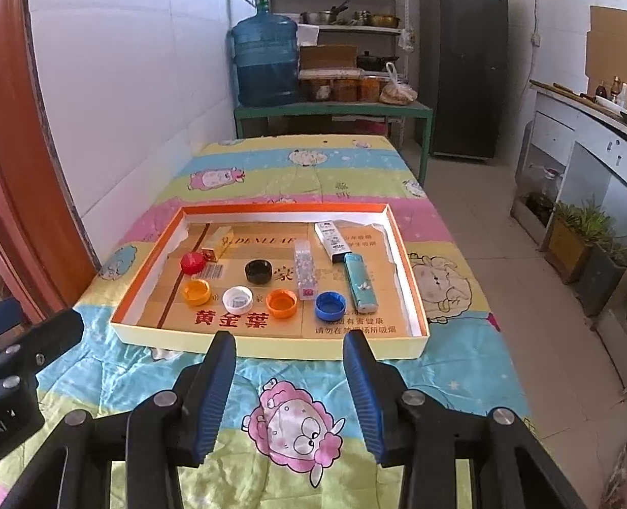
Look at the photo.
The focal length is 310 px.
how far away is the surface at (445, 60) from the camera in this shot
[millimeters] Reply in plain English. -> Estimated at 1697 millimetres.
how far away is the surface at (424, 402) from the camera in this shot
[millimeters] Reply in plain English. -> Estimated at 77 millimetres.
how far away is the surface at (249, 466) from the camera in this shot
[millimeters] Reply in plain English. -> Estimated at 189 millimetres.
